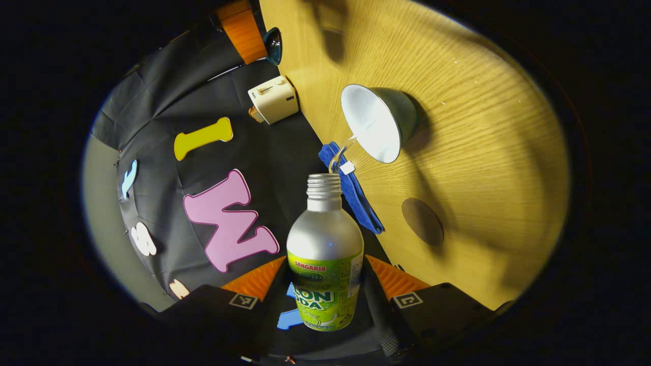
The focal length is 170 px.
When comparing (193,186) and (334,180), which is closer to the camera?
(334,180)

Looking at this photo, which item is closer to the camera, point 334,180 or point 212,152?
point 334,180

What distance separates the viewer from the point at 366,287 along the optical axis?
0.318 feet

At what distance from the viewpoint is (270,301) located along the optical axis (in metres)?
0.069

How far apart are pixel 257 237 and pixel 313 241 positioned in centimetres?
52.7

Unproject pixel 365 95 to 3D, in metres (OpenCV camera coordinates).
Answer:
(0.029, -0.073, 0.097)

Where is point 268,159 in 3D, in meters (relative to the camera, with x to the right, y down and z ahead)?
(-0.234, -0.122, 0.644)

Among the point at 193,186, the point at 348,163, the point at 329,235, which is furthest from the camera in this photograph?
the point at 193,186

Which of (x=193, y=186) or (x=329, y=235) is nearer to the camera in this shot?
(x=329, y=235)

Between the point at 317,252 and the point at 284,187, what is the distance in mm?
563

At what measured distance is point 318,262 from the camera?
0.098m

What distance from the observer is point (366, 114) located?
0.391ft

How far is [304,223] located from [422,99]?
14.7cm

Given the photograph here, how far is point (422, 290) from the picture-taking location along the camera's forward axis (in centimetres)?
6.3

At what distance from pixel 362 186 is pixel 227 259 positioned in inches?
24.28

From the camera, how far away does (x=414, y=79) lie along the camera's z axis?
88mm

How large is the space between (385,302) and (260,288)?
77 millimetres

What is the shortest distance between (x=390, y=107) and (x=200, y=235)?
793mm

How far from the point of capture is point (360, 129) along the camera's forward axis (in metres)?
0.141

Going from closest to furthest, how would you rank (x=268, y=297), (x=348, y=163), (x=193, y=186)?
(x=268, y=297) → (x=348, y=163) → (x=193, y=186)

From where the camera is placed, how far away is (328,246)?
3.96 inches

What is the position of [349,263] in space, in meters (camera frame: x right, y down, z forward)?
(0.018, 0.062, 0.102)

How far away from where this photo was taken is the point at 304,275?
0.102 meters
